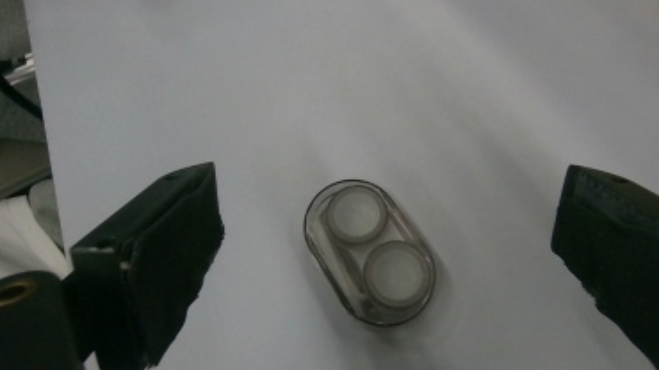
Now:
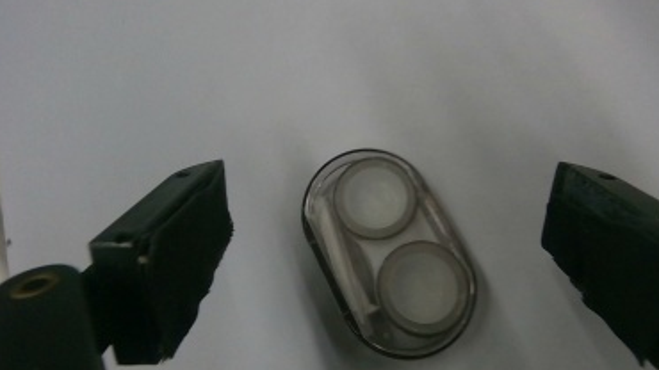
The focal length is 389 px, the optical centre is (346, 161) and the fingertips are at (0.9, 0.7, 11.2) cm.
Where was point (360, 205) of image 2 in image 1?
[346, 220]
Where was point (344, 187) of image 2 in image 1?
[334, 209]
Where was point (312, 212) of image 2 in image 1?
[312, 231]
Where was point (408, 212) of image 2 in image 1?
[381, 222]
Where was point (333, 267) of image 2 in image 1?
[331, 267]
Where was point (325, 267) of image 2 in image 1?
[324, 268]
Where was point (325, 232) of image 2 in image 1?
[322, 243]
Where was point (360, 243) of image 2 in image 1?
[349, 249]
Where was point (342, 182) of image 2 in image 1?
[332, 205]
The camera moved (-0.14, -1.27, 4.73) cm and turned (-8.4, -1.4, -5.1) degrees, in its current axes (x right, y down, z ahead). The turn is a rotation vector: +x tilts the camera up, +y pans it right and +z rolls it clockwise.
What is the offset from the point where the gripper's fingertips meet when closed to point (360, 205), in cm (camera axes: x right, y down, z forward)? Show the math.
In image 1: (346, 220)
Lens distortion: small
With the camera's turn undone = (346, 220) rotated by (8.4, 1.4, 5.1) degrees = (353, 163)
Shift in y = 163 − 205 = -42 px
Pixels from centre = 163 − 161 = 2 px
Depth = (focal length × move down − pixels from centre × move ahead) / shift = (389 × (-1.27) − 2 × 4.73) / (-42) = (-494.03 − 9.46) / (-42) = -503.49 / (-42) = 12.0 cm
Right of the camera = (x − centre x) × depth / focal length = (360 − 346) × 12.0 / 389 = 0.4 cm
Down from the camera = (y − centre y) × depth / focal length = (205 − 161) × 12.0 / 389 = 1.4 cm
Offset = (right, down, depth) − fingertips = (0.4, 1.4, 12.0) − (0.9, 0.7, 11.2) = (-0.5, 0.7, 0.8) cm
Between the fingers? maybe
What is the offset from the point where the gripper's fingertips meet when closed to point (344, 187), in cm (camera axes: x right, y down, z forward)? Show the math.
In image 1: (334, 209)
Lens distortion: small
With the camera's turn undone = (334, 209) rotated by (8.4, 1.4, 5.1) degrees = (342, 151)
Shift in y = 151 − 187 = -36 px
Pixels from centre = 151 − 161 = -10 px
Depth = (focal length × move down − pixels from centre × move ahead) / shift = (389 × (-1.27) − (-10) × 4.73) / (-36) = (-494.03 − (-47.3)) / (-36) = -446.73 / (-36) = 12.4 cm
Right of the camera = (x − centre x) × depth / focal length = (344 − 346) × 12.4 / 389 = -0.1 cm
Down from the camera = (y − centre y) × depth / focal length = (187 − 161) × 12.4 / 389 = 0.8 cm
Offset = (right, down, depth) − fingertips = (-0.1, 0.8, 12.4) − (0.9, 0.7, 11.2) = (-1.0, 0.1, 1.2) cm
Between the fingers? maybe
